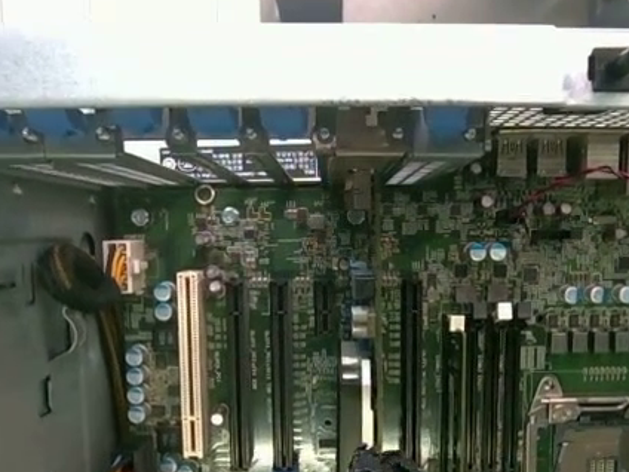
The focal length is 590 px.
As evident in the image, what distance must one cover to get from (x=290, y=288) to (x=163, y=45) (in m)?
0.161

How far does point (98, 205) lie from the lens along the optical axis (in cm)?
27.2

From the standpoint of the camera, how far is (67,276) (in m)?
0.215

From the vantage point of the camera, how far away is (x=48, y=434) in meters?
0.219

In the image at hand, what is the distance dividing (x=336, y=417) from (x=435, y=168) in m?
0.136

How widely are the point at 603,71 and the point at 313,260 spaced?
0.170m

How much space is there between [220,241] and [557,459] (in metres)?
0.194

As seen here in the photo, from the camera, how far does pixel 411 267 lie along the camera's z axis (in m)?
0.274

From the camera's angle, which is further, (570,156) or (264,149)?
(570,156)

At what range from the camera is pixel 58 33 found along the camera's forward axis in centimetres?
12.6

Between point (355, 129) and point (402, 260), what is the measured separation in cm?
12.0

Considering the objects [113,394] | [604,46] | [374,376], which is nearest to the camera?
[604,46]

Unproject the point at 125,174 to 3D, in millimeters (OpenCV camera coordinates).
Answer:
(-69, -22, 221)

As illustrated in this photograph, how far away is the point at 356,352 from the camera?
0.700 ft

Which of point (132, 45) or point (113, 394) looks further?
point (113, 394)

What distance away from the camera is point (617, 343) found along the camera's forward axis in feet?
0.866

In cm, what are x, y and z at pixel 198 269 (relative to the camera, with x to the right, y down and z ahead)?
(-5.4, 1.6, 27.7)

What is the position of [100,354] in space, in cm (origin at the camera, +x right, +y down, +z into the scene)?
(-9.7, 5.4, 26.8)

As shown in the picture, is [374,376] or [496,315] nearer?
[374,376]

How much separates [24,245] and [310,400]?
0.459 ft

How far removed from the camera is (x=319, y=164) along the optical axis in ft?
0.634

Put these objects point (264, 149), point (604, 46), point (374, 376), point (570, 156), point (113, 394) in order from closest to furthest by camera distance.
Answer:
point (604, 46)
point (264, 149)
point (374, 376)
point (570, 156)
point (113, 394)

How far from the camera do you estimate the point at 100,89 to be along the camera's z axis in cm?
12.7
